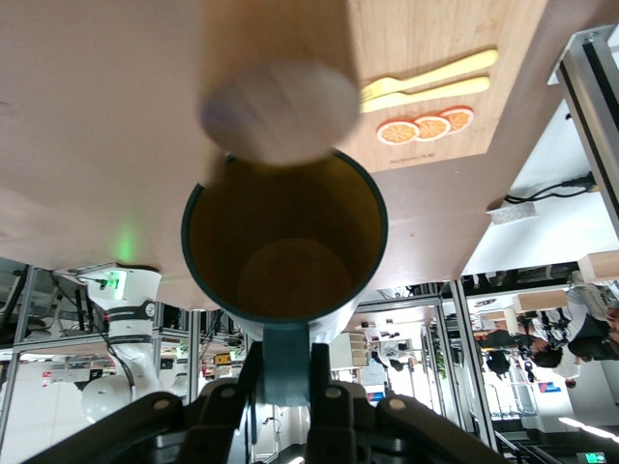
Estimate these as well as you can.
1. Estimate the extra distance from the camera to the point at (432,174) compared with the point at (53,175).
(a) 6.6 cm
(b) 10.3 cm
(b)
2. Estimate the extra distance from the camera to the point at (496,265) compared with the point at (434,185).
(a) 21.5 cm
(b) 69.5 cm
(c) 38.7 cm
(b)
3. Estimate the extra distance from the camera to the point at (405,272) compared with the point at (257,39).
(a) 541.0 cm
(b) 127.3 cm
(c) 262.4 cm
(b)
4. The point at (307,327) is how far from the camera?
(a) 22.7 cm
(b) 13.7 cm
(b)
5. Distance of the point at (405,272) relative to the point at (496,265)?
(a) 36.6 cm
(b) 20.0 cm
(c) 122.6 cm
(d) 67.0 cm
(a)
